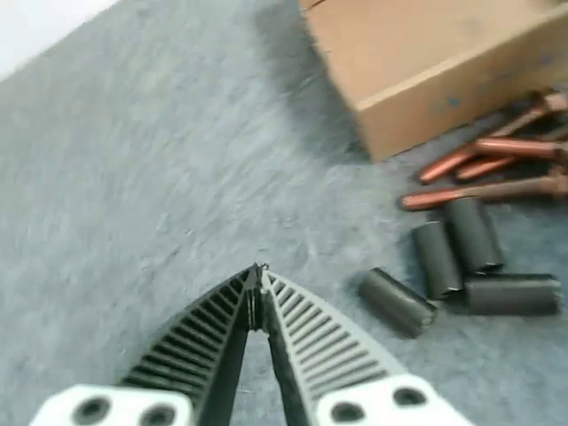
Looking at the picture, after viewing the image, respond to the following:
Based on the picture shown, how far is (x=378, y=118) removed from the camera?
194 millimetres

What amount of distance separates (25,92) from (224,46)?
0.229m

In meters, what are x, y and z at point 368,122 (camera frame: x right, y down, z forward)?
(0.041, -0.043, 0.193)

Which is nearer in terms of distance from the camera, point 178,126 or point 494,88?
point 494,88

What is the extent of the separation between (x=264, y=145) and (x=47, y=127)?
0.228 metres

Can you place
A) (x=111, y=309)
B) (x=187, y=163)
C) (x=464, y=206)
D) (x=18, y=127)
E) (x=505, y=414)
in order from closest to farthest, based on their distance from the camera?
(x=505, y=414) → (x=464, y=206) → (x=111, y=309) → (x=187, y=163) → (x=18, y=127)

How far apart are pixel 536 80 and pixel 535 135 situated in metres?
0.028

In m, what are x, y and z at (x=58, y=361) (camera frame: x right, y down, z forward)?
(-0.145, 0.097, 0.258)

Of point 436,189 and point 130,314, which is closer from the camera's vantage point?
point 436,189

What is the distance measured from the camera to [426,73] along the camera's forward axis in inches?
7.09

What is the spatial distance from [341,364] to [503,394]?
4.77 inches

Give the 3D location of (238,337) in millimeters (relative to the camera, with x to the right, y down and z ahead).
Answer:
(-12, 34, 107)

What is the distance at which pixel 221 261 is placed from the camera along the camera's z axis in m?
0.242

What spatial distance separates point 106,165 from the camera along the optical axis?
0.315 metres

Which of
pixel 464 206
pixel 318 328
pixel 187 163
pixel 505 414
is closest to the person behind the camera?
pixel 318 328

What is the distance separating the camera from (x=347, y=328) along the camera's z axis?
0.097 metres

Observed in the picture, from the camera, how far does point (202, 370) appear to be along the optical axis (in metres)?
0.086

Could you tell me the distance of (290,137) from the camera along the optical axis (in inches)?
10.20

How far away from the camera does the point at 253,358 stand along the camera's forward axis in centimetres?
21.2

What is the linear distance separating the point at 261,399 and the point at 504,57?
7.82 inches

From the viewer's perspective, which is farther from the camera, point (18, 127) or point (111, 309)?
point (18, 127)

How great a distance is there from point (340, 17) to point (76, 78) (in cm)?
25.4

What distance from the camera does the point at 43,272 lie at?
0.295m
